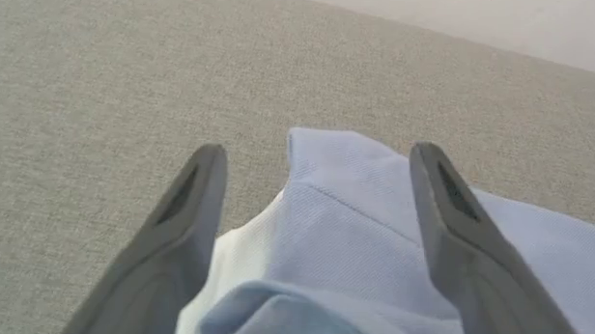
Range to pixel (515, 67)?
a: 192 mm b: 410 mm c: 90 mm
b: 410 mm
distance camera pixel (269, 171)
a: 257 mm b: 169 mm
a: 257 mm
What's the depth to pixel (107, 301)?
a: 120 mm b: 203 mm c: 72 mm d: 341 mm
c: 72 mm
